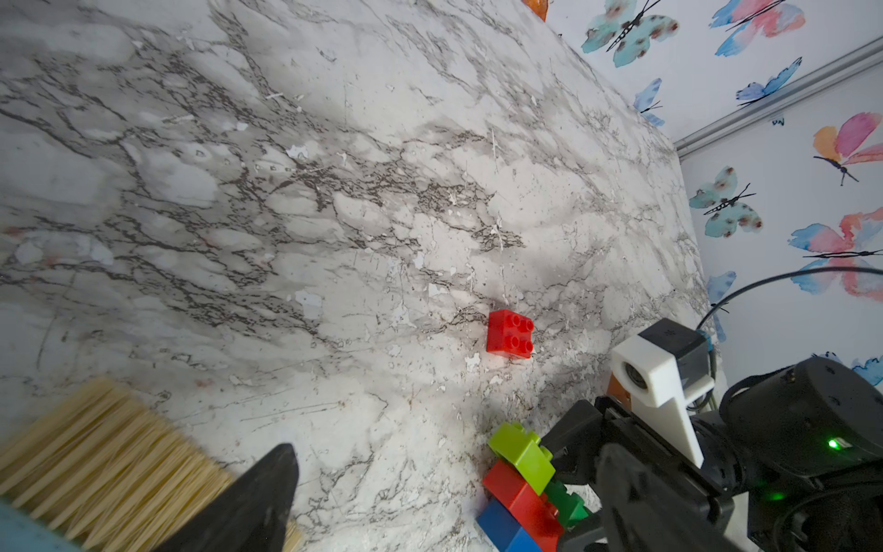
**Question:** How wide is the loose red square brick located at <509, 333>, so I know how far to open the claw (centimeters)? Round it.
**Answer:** 4 cm.

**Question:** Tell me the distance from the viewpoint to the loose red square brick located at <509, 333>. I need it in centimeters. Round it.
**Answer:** 24 cm.

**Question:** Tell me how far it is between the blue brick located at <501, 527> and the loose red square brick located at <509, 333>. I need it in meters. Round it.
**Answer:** 0.12 m.

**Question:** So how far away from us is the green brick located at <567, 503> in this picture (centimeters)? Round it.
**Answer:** 21 cm.

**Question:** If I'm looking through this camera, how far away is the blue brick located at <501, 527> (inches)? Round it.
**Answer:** 8 in.

